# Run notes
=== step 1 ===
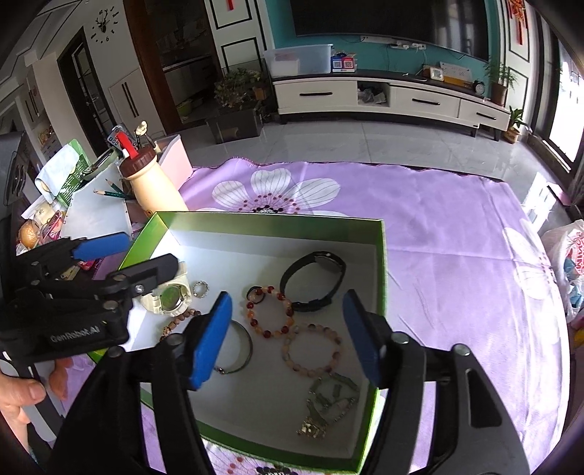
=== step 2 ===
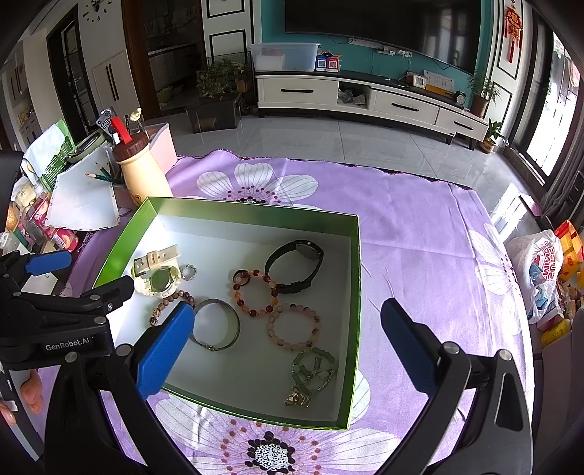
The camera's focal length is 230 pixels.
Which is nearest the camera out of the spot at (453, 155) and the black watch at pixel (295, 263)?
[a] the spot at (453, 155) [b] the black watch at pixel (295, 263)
b

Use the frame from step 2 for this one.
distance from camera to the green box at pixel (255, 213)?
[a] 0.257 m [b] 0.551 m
a

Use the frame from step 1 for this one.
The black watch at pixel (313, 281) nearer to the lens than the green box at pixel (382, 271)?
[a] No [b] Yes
a

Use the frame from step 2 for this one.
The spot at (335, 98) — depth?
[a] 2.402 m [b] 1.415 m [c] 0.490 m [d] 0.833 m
b

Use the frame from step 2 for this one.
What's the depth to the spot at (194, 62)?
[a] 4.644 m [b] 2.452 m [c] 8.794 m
b

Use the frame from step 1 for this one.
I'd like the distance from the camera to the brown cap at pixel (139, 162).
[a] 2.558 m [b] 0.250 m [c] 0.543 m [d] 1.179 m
b

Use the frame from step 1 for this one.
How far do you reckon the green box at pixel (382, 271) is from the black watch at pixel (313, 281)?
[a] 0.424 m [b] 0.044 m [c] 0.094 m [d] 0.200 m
c

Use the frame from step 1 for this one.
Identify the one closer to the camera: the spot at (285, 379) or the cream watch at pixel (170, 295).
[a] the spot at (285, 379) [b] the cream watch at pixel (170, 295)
a

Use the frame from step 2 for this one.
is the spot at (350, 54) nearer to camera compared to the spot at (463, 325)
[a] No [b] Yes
a

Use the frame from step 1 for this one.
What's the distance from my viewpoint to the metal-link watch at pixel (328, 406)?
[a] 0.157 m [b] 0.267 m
a

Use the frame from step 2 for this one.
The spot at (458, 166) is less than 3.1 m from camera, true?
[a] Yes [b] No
a

